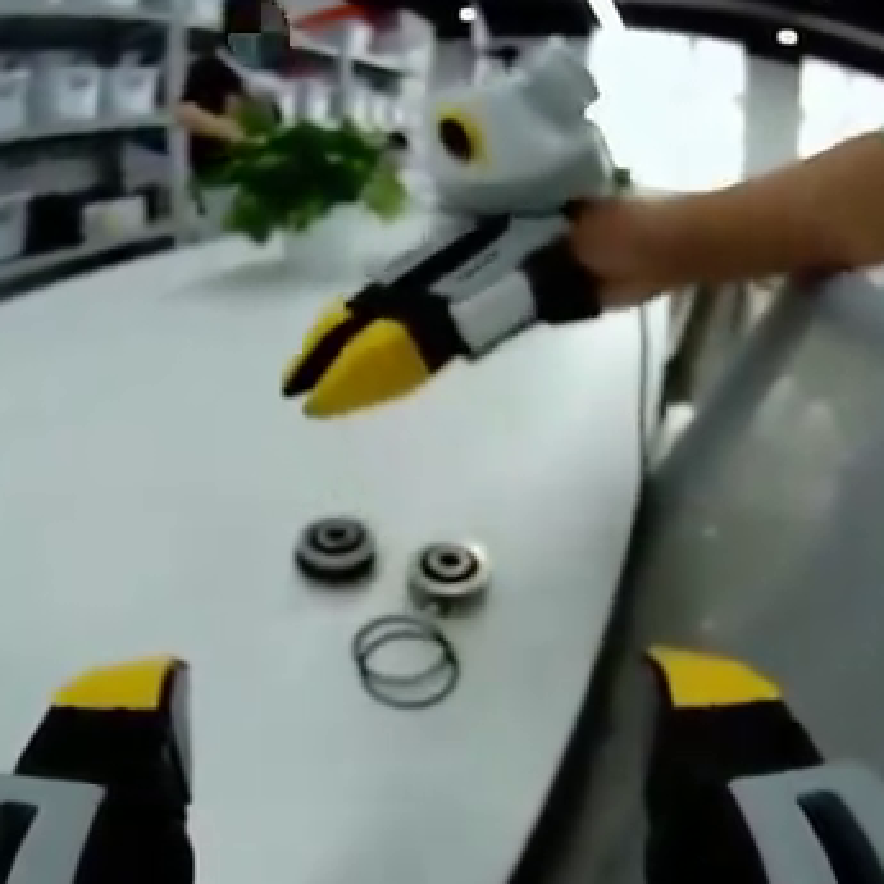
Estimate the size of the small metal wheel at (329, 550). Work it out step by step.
Physical span ≈ 4.2 cm
Opposite edges: (295, 550), (375, 550)
Span in the image = 375 - 295 = 80 px
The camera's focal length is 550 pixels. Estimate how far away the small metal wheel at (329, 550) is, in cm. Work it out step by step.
Depth = focal length * physical span / span in the image = 550 * 4.2 / 80 = 28.9 cm
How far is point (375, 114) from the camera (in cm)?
381.5
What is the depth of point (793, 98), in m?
3.441
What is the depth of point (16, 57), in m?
1.694
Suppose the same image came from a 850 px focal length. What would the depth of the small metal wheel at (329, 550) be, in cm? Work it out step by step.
Depth = focal length * physical span / span in the image = 850 * 4.2 / 80 = 44.6 cm
